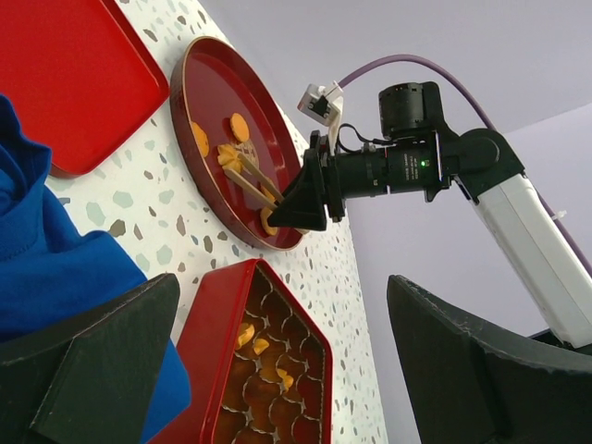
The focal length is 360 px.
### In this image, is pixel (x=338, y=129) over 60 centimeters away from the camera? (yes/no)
No.

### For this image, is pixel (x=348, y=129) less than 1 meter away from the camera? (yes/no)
Yes.

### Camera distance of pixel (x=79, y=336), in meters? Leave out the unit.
0.083

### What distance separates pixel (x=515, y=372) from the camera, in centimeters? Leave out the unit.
6.3

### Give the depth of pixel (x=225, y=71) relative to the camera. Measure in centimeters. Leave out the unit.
52.8

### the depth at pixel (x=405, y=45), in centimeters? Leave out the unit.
66.3

